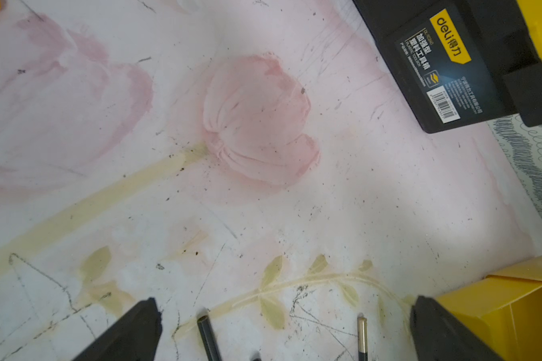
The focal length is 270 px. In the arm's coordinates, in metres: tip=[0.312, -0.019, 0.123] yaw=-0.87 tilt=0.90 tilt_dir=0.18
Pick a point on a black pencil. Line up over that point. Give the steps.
Black pencil: pixel (204, 325)
Spot straight below the gripper: (202, 281)
Gap right in the picture ≈ 0.003 m
Gap up in the picture ≈ -0.025 m
Picture right, in the arm's axes = (cos(yaw), sin(yaw)) = (cos(-0.87), sin(-0.87)) = (0.645, -0.764)
Picture up, in the arm's axes = (-sin(yaw), cos(yaw)) = (0.764, 0.645)
Move = gap right · picture right + gap up · picture up = 0.003 · (0.645, -0.764) + (-0.025) · (0.764, 0.645) = (-0.017, -0.018) m
Goal = tip + move = (0.312, -0.019) + (-0.017, -0.018) = (0.295, -0.037) m
Length of the move = √((-0.017)² + (-0.018)²) = 0.025 m
Already lined up (within 0.02 m)? 0.025 ≥ 0.02, so no
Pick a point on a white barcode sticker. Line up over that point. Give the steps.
White barcode sticker: pixel (439, 97)
Spot straight below the gripper: (202, 281)
Gap right in the picture ≈ 0.239 m
Gap up in the picture ≈ 0.172 m
Picture right, in the arm's axes = (cos(yaw), sin(yaw)) = (cos(-0.87), sin(-0.87)) = (0.645, -0.764)
Picture up, in the arm's axes = (-sin(yaw), cos(yaw)) = (0.764, 0.645)
Move = gap right · picture right + gap up · picture up = 0.239 · (0.645, -0.764) + 0.172 · (0.764, 0.645) = (0.286, -0.072) m
Goal = tip + move = (0.312, -0.019) + (0.286, -0.072) = (0.598, -0.091) m
Length of the move = √(0.286² + (-0.072)²) = 0.295 m
Already lined up (within 0.02 m)? 0.295 ≥ 0.02, so no
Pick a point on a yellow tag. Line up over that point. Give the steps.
Yellow tag: pixel (442, 23)
Spot straight below the gripper: (202, 281)
Gap right in the picture ≈ 0.190 m
Gap up in the picture ≈ 0.217 m
Picture right, in the arm's axes = (cos(yaw), sin(yaw)) = (cos(-0.87), sin(-0.87)) = (0.645, -0.764)
Picture up, in the arm's axes = (-sin(yaw), cos(yaw)) = (0.764, 0.645)
Move = gap right · picture right + gap up · picture up = 0.190 · (0.645, -0.764) + 0.217 · (0.764, 0.645) = (0.288, -0.005) m
Goal = tip + move = (0.312, -0.019) + (0.288, -0.005) = (0.600, -0.024) m
Length of the move = √(0.288² + (-0.005)²) = 0.288 m
Already lined up (within 0.02 m)? 0.288 ≥ 0.02, so no
